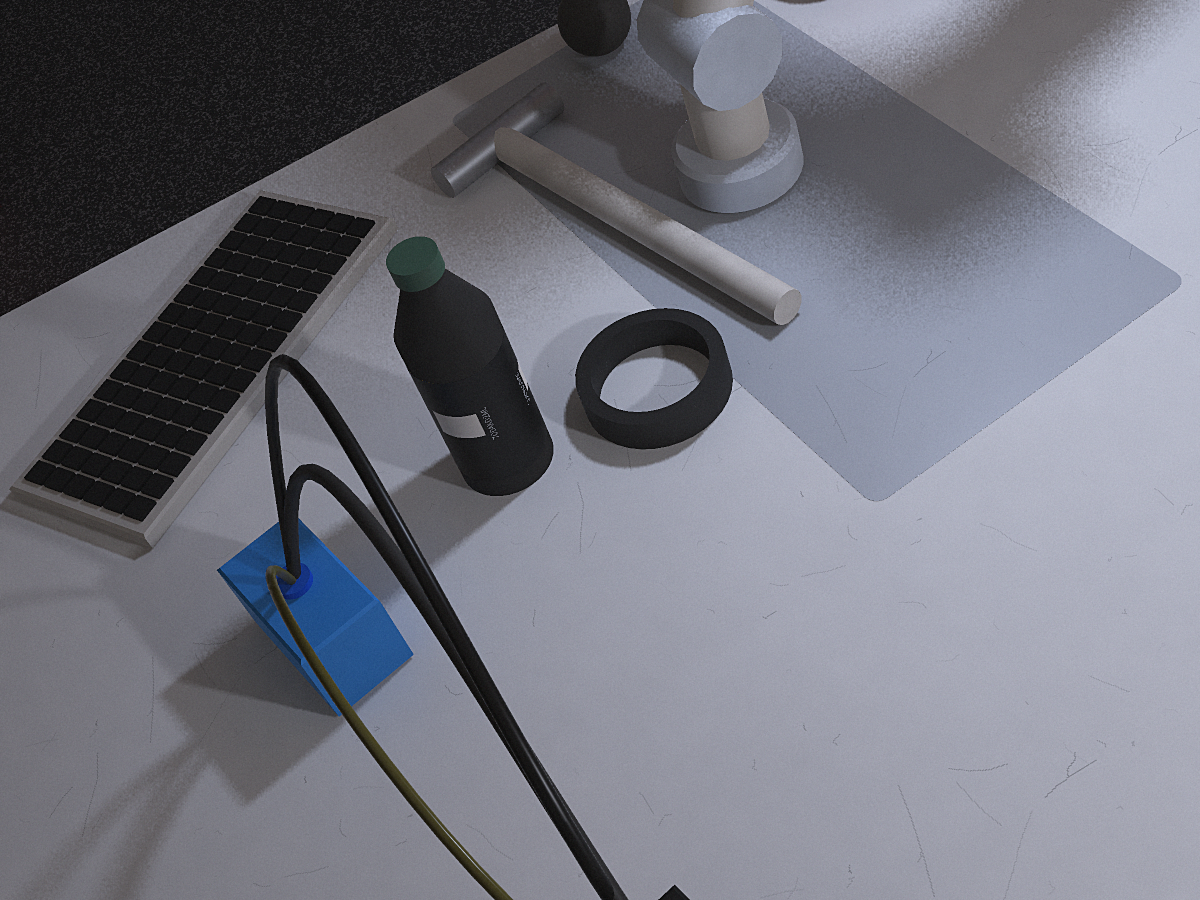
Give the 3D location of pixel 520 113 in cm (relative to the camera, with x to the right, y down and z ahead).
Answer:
(-5.9, -24.9, 121.5)

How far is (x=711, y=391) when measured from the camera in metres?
1.00

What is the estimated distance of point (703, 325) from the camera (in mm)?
1033

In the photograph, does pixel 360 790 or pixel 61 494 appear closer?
pixel 360 790

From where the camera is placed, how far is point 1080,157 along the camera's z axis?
1076 mm

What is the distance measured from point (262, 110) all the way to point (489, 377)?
209.1cm

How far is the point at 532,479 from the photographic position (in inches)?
40.00

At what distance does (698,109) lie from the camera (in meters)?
1.08

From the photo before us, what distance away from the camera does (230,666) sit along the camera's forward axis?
38.91 inches

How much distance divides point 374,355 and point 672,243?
0.717 ft

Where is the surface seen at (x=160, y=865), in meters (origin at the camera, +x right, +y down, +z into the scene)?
(-0.244, 0.230, 0.912)

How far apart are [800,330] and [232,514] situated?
38.5 centimetres

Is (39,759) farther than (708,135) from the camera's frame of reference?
No

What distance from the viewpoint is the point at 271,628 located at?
0.92 metres

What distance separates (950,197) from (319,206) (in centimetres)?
46.2

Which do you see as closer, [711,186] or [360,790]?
[360,790]

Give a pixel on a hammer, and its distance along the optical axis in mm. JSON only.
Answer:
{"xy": [608, 203], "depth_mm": 1129}

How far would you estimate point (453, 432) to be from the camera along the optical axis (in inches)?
38.45
